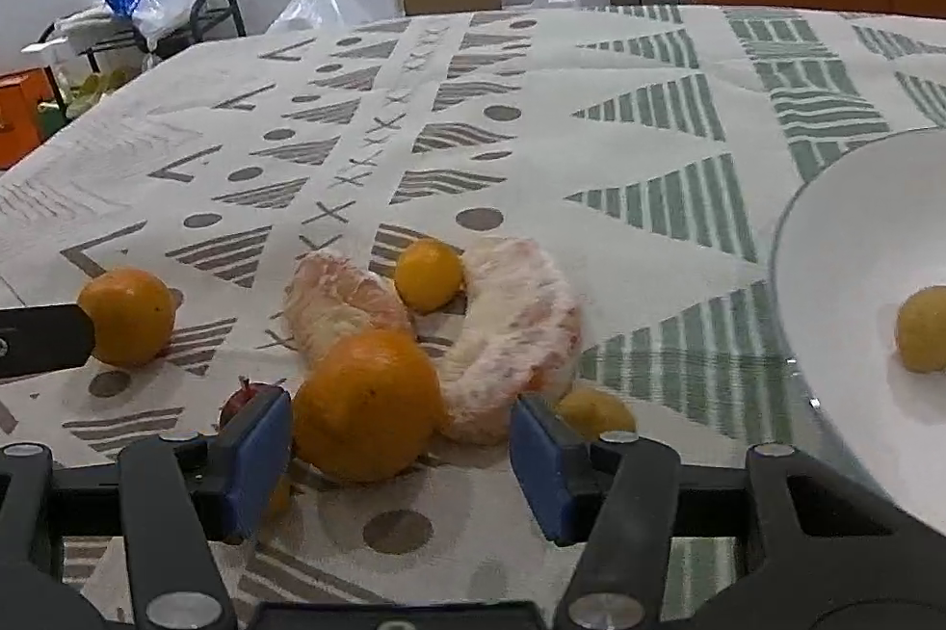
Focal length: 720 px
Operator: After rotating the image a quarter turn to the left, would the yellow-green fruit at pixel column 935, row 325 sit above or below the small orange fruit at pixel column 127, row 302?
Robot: Above
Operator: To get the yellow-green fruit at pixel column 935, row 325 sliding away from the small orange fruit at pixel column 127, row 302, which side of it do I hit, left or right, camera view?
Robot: Left
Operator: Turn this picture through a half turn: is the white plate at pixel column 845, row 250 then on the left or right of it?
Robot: Left
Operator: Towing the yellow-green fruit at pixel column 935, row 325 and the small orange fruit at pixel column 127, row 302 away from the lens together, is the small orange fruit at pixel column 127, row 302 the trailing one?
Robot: No
